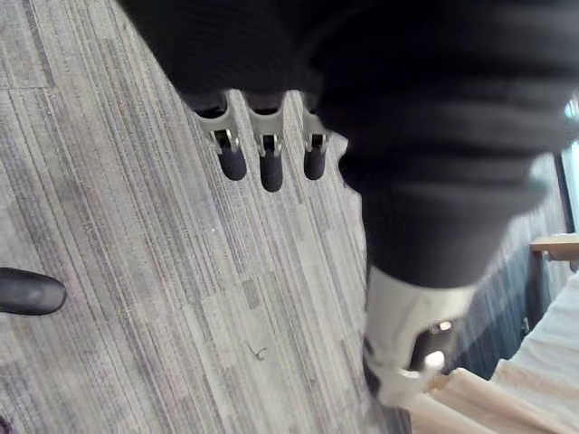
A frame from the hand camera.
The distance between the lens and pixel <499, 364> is 741 mm.
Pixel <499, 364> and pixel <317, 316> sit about 512 mm from each other.
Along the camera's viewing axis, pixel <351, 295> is 838 mm out.
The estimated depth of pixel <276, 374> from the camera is 680 mm.
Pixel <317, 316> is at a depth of 759 mm.
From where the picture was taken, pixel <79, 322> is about 475 mm away.
